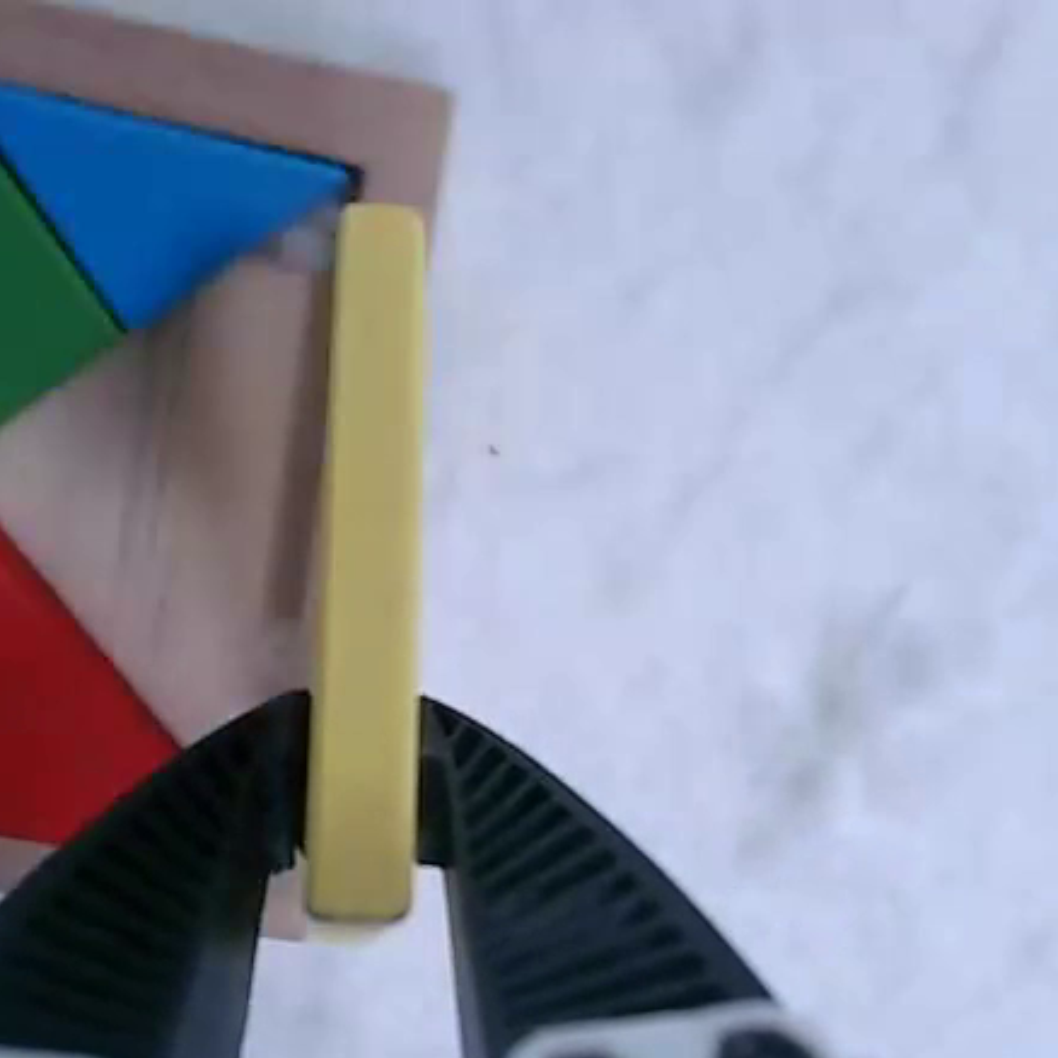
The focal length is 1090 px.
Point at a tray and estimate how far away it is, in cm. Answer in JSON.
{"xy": [397, 146], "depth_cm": 14.5}
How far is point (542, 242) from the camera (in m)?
0.156
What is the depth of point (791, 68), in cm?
15.0
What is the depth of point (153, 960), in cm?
8.9
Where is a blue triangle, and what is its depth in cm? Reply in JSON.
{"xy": [158, 194], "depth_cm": 14.5}
